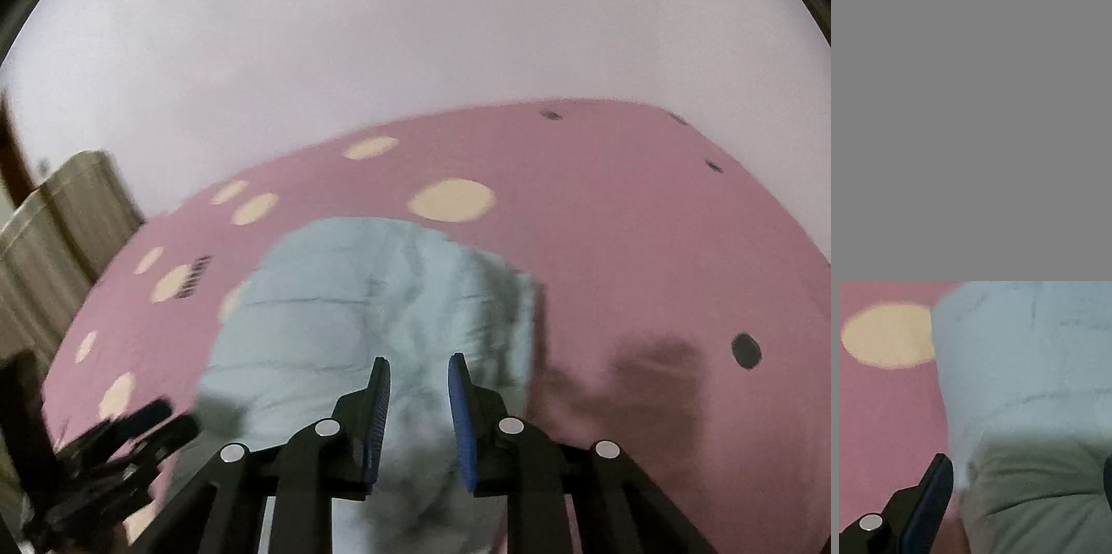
<question>how far away is the spot at <941, 287> from the camera in this shot
Report lengths in centimetres. No need to be exact. Number only.</question>
<answer>33</answer>
<question>Which one's nearer, the spot at <884, 327> or the spot at <891, 505>?</question>
<answer>spot at <891, 505></answer>
<question>closer one? the spot at <913, 433> / the spot at <895, 300></question>
<answer>spot at <913, 433></answer>
<question>what's the real distance the spot at <914, 443> to the spot at <891, 505>
Report lengths in centimetres. No need to be exact. Number only.</question>
<answer>13</answer>
<question>What is the depth value of the spot at <944, 548>? Report lengths in centimetres. No need to be exact. Number only.</question>
<answer>18</answer>
<question>Compute the depth of the spot at <914, 443> in camera coordinates. Report lengths in centimetres. No need to be exact. Number only.</question>
<answer>22</answer>
